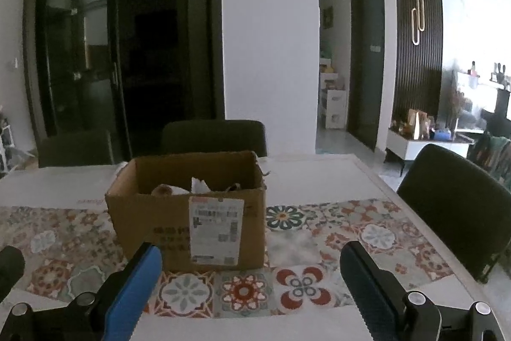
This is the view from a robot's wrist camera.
**Pick the farther one: the white shipping label at [216, 220] or the floral cloth at [70, 250].**
The floral cloth.

**The white shipping label at [216, 220]: how wide?**
74 millimeters.

**Let me know the depth of the cardboard box at [141, 216].**
351 millimeters.

